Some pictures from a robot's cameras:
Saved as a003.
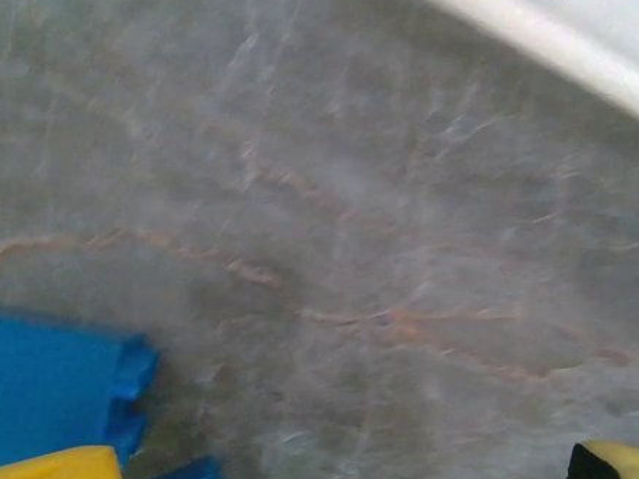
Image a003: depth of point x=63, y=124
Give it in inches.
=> 5.9 inches
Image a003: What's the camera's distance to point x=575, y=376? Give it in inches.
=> 6.3 inches
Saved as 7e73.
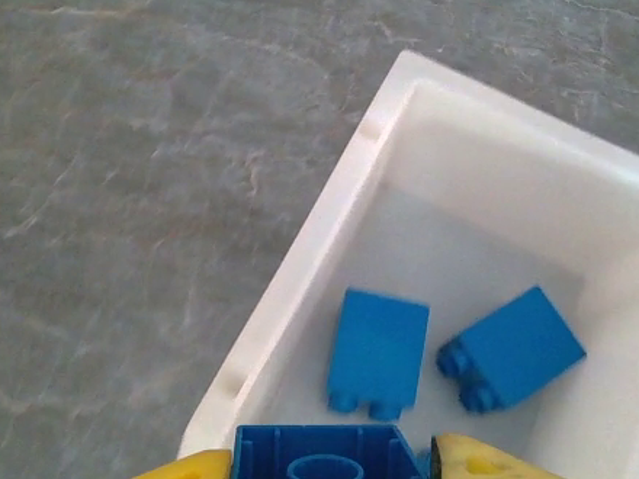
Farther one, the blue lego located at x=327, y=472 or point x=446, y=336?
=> Point x=446, y=336
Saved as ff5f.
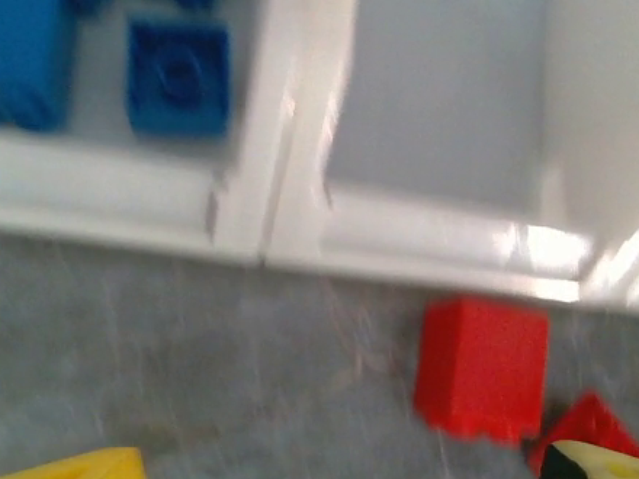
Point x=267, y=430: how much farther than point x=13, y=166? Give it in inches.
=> 1.6 inches
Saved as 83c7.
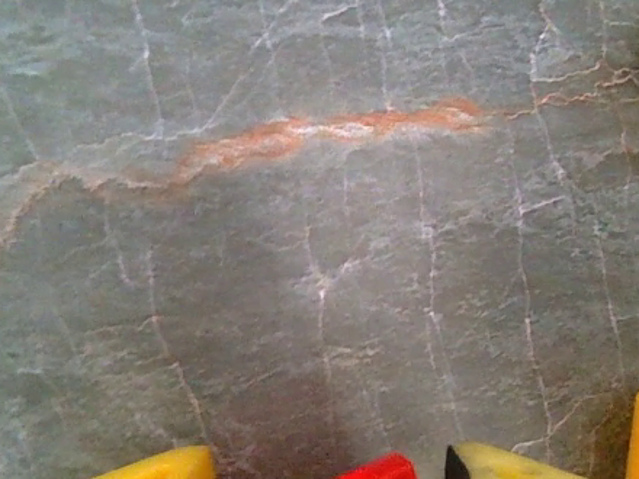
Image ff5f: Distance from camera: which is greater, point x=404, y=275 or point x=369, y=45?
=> Point x=369, y=45
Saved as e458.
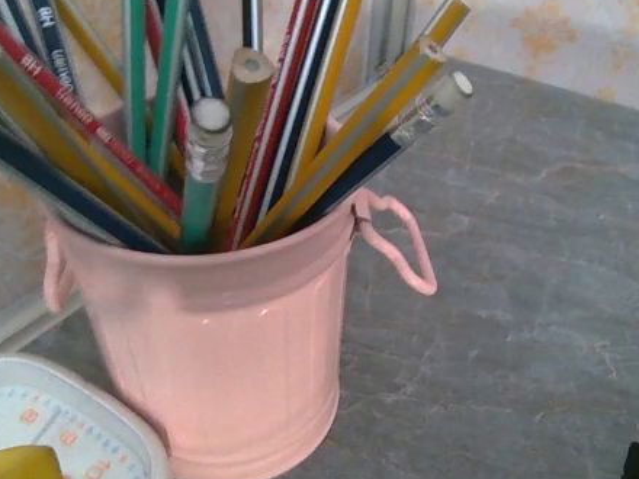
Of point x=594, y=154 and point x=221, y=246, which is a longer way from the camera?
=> Point x=594, y=154
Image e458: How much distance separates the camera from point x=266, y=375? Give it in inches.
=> 7.1 inches
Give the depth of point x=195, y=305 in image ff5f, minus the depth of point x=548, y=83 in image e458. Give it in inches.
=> -13.5 inches
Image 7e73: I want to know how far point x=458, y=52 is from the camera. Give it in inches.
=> 11.6 inches
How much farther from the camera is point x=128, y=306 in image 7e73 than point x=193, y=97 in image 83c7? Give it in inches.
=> 5.8 inches
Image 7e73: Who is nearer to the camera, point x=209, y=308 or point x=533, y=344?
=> Point x=533, y=344
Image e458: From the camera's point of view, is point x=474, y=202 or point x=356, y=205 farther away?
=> Point x=474, y=202
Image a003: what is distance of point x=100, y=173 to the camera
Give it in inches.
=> 5.9 inches
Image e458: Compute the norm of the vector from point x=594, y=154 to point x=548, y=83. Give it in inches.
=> 5.8 inches
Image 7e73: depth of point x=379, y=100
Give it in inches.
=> 7.4 inches
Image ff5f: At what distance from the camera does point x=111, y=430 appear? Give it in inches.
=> 7.1 inches
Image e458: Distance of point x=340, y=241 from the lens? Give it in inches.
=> 6.6 inches
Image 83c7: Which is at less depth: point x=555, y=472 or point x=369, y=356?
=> Point x=555, y=472
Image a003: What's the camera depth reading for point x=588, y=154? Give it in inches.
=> 6.7 inches
